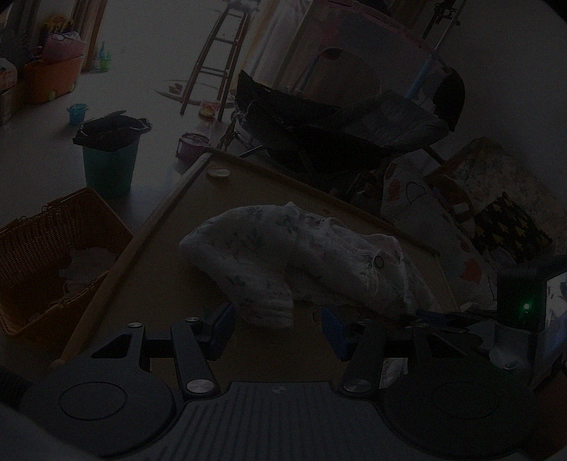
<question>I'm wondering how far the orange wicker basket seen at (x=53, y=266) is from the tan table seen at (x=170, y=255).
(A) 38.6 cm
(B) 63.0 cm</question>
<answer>B</answer>
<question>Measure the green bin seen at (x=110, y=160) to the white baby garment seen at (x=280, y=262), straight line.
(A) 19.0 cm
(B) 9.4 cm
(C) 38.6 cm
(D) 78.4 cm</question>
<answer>D</answer>
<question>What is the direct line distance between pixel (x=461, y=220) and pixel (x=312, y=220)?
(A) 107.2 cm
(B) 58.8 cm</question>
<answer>A</answer>
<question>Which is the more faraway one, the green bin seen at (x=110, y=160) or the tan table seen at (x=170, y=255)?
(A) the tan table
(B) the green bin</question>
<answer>B</answer>
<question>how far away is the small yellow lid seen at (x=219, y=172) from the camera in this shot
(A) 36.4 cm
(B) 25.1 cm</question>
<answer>A</answer>
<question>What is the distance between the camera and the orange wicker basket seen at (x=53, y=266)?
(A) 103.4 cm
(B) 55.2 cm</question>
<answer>B</answer>
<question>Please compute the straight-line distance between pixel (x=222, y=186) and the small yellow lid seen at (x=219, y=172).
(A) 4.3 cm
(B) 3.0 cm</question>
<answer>B</answer>
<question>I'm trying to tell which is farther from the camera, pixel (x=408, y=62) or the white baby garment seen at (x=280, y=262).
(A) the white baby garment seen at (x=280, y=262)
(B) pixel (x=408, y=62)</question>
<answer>B</answer>
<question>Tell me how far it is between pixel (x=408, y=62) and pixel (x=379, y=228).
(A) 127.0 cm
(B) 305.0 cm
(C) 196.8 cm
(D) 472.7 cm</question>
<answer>A</answer>
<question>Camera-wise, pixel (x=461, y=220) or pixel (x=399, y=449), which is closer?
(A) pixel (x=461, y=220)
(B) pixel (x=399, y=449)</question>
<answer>B</answer>
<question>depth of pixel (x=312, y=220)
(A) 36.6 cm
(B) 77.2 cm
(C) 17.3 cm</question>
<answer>A</answer>
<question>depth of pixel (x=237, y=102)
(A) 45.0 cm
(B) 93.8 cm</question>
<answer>B</answer>
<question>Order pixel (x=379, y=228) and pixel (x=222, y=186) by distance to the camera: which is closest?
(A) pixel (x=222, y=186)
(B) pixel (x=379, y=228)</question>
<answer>A</answer>
